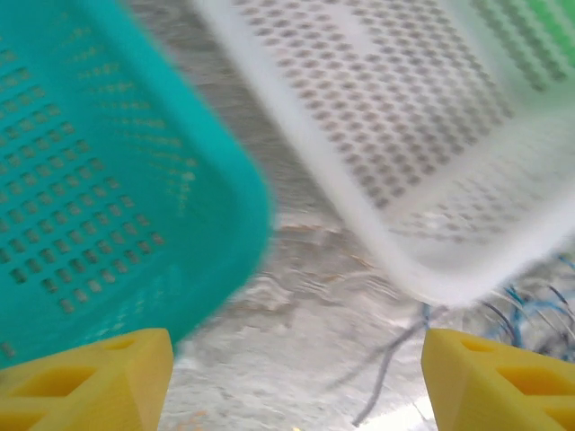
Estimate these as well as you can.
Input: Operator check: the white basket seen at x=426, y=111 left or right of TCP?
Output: Right, judging by the image.
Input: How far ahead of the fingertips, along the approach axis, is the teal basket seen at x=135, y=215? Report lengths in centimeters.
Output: Approx. 12.8 centimeters.
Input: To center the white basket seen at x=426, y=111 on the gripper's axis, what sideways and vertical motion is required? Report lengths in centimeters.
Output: Move 10.0 centimeters to the right and 2.7 centimeters up.
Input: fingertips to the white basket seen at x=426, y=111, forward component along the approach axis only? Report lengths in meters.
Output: It's 0.213 meters.
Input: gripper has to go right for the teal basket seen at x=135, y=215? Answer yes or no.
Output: no
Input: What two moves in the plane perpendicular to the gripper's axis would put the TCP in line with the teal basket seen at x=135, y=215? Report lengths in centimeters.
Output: To center the teal basket seen at x=135, y=215 on the tool axis, the gripper moves 10.1 centimeters to the left and 2.2 centimeters down.
